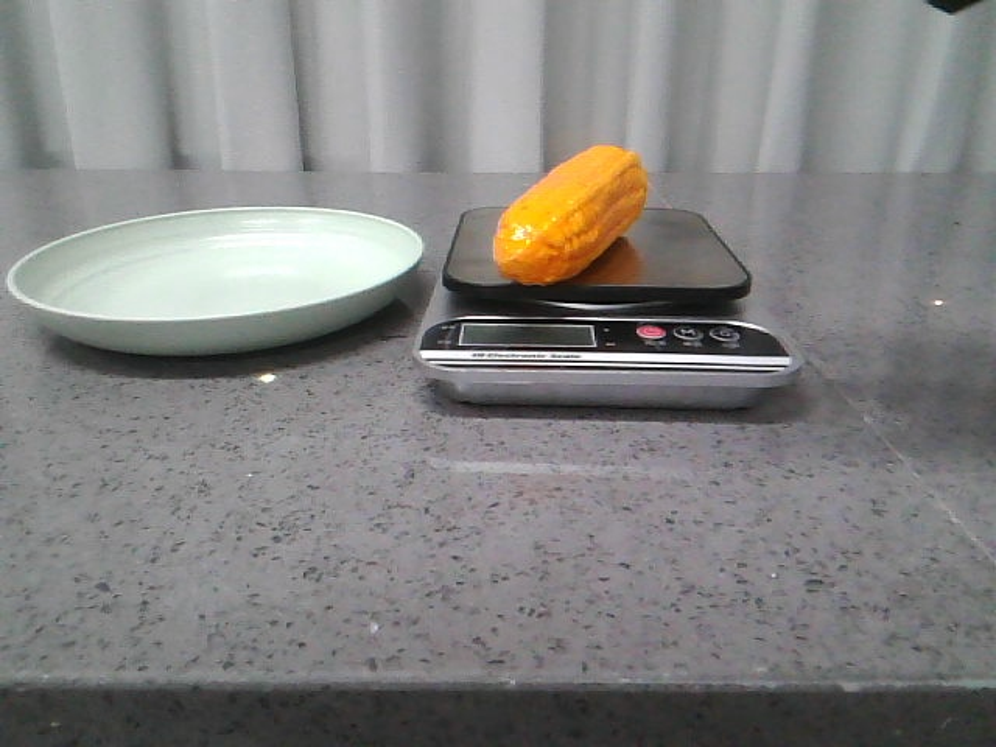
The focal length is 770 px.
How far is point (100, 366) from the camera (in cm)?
33.8
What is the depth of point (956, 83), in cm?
73.0
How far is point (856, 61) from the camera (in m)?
0.794
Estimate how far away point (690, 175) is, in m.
0.816
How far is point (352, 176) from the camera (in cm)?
81.1
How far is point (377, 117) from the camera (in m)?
0.748
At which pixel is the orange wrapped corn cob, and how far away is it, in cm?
(570, 212), 31.0 cm
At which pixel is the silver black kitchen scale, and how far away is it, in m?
(598, 296), 0.323 m
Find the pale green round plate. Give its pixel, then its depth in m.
(128, 285), 0.425 m
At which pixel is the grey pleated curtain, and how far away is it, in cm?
(89, 87), 73.4 cm
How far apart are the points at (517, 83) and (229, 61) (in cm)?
27.2
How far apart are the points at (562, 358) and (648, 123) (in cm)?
52.9
